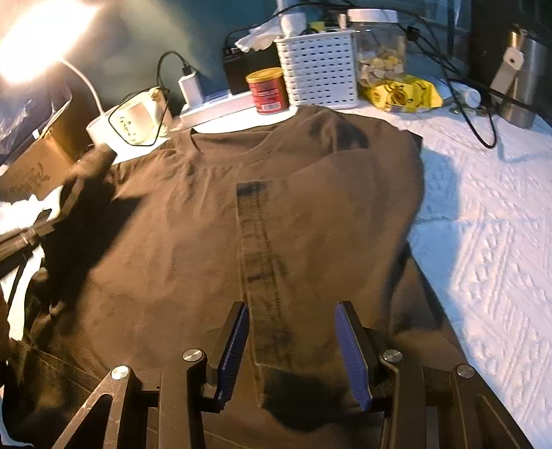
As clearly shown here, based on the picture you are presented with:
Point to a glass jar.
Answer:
(377, 46)

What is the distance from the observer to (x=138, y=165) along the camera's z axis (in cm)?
30.9

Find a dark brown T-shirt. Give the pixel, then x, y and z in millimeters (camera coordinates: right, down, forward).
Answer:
(197, 235), at (-68, 9, 212)

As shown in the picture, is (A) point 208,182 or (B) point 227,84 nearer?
(A) point 208,182

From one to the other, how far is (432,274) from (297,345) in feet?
0.33

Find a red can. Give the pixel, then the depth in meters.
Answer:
(266, 90), 0.328 meters

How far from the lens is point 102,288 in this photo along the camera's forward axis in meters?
0.20

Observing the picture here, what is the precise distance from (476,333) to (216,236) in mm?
206

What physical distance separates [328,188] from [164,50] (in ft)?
1.29

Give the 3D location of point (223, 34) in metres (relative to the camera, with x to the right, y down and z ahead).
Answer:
(-0.091, -0.312, 0.322)

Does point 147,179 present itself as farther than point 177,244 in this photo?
Yes

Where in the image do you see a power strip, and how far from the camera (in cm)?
[217,110], 38.4 cm

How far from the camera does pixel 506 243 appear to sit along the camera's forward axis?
0.452 feet

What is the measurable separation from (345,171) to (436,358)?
160 mm

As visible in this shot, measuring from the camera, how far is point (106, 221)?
266mm

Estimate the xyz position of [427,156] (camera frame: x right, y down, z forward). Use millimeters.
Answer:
(154, -72, 220)

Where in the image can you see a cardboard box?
[28, 166]

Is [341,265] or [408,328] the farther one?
[341,265]

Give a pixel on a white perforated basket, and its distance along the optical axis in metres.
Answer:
(320, 71), 0.284 metres

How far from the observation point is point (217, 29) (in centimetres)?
31.4

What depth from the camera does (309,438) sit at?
0.318ft

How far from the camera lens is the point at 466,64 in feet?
1.10

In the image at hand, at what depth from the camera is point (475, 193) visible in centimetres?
17.7
